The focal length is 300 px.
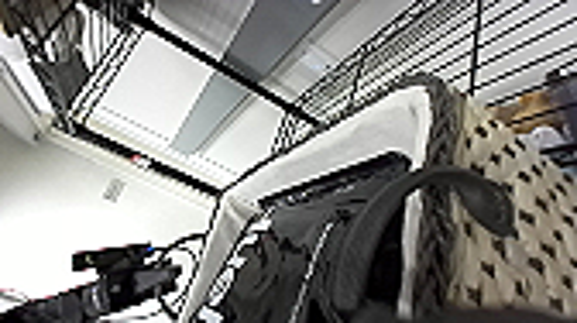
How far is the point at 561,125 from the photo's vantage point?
476 mm

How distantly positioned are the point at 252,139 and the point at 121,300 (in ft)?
2.873

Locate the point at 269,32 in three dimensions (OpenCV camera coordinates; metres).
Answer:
(-0.024, -0.298, 0.678)

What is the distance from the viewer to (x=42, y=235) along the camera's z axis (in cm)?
238.9

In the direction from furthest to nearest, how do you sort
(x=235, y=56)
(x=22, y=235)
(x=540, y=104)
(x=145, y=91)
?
(x=22, y=235)
(x=145, y=91)
(x=235, y=56)
(x=540, y=104)

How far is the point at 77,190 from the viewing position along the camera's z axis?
101.01 inches

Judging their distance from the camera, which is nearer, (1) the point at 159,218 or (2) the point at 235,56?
(2) the point at 235,56

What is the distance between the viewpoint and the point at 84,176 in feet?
8.560

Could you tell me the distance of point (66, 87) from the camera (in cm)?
55.2

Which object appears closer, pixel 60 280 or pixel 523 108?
pixel 523 108

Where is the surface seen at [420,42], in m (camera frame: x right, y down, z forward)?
(0.287, -0.248, 0.610)

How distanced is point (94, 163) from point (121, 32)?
2398 mm

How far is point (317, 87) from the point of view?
2.709 ft

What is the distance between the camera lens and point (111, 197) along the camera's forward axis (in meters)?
2.661

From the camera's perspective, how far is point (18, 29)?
13.25 inches

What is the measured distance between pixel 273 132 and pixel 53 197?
232.9 cm

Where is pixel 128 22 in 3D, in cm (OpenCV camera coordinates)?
(-34.8, -32.6, 68.5)

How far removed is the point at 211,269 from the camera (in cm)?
41.8

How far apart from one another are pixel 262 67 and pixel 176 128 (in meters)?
0.728

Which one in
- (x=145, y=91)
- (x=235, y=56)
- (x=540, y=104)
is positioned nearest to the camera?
(x=540, y=104)

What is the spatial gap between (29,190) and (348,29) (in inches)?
112.91

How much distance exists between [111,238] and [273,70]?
2.446 meters
